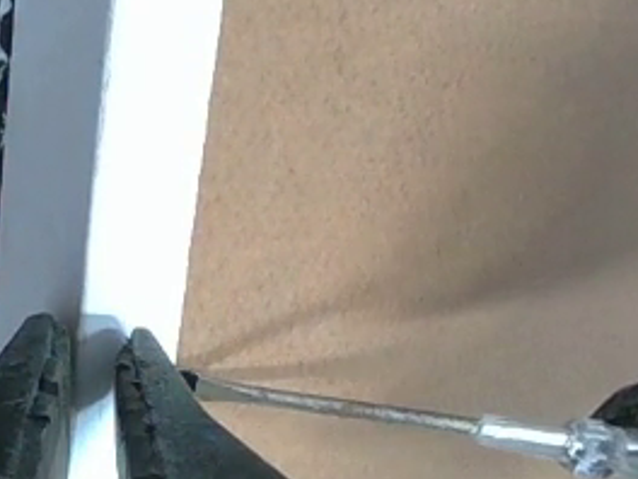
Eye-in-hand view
- How far back from the surface at (x=88, y=124) is the surface at (x=438, y=308) along the optical axis?
- about 0.078 m
- How far back from the surface at (x=109, y=439) is the surface at (x=327, y=405) along the optical axis?
- about 0.041 m
- Who is nearer to the camera, the surface at (x=622, y=347) or the surface at (x=250, y=221)?
- the surface at (x=250, y=221)
- Please tell me the depth of the surface at (x=325, y=202) as seen from the camera.
- about 0.177 m
